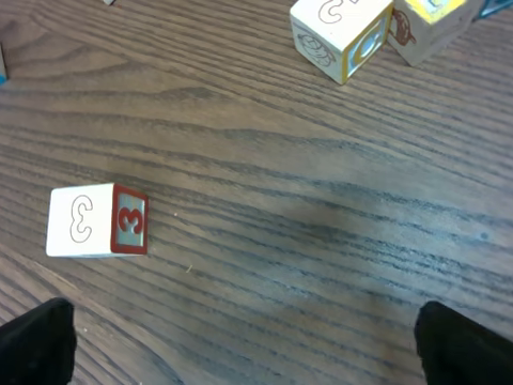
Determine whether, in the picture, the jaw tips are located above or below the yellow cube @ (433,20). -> below
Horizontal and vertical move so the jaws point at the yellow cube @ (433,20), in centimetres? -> right: 6.8 centimetres and up: 7.6 centimetres
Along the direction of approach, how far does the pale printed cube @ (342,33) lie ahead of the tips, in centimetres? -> 7.8 centimetres
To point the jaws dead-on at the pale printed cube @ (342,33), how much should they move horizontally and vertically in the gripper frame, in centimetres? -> right: 3.5 centimetres and up: 7.1 centimetres
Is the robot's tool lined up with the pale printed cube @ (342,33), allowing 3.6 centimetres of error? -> no
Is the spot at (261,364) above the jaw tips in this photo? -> no
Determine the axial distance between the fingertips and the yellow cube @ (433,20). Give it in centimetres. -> 7.4 centimetres
